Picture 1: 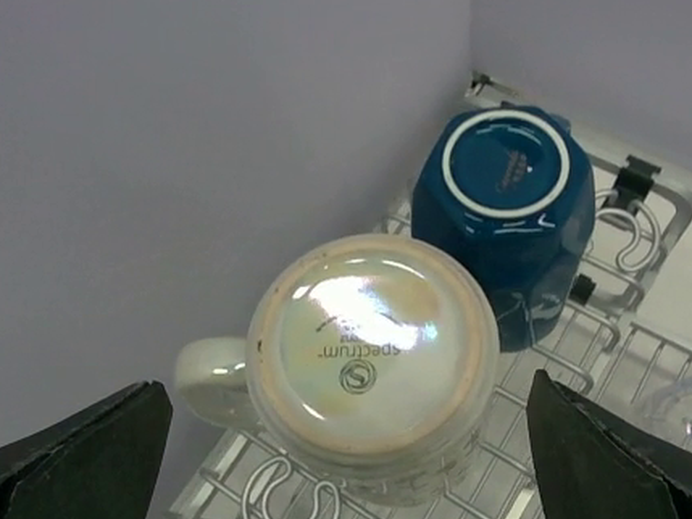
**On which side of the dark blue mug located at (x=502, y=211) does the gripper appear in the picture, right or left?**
Left

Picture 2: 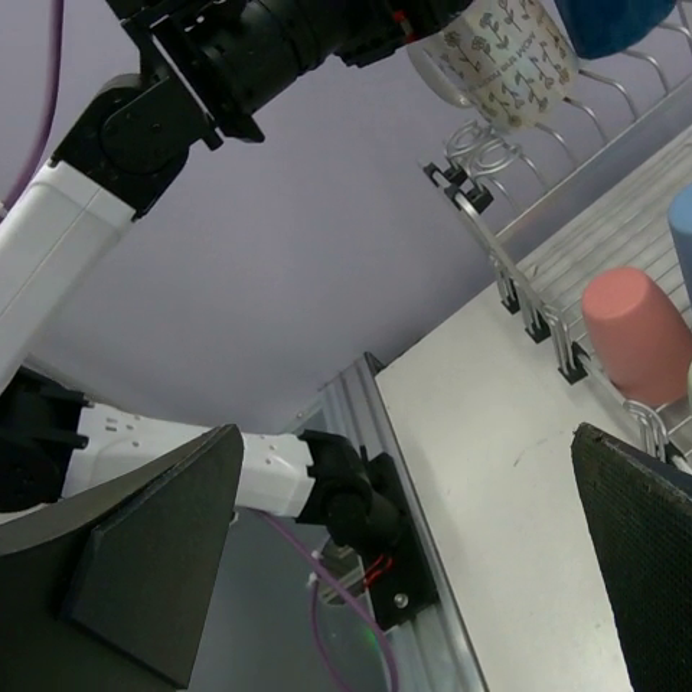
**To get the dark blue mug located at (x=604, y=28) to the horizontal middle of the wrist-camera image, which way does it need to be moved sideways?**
Left

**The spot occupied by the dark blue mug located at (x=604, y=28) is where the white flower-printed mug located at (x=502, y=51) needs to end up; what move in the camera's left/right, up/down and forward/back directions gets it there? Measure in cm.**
Right 8.2 centimeters, up 2.9 centimeters, forward 2.0 centimeters

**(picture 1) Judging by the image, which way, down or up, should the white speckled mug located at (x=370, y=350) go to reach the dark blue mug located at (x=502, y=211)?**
Up

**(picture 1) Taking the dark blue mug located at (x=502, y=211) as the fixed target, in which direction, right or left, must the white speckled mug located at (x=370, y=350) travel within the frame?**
Right

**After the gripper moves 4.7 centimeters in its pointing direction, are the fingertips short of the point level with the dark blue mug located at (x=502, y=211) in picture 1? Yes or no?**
Yes

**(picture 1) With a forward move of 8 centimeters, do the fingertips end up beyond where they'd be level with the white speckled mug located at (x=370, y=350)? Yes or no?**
Yes

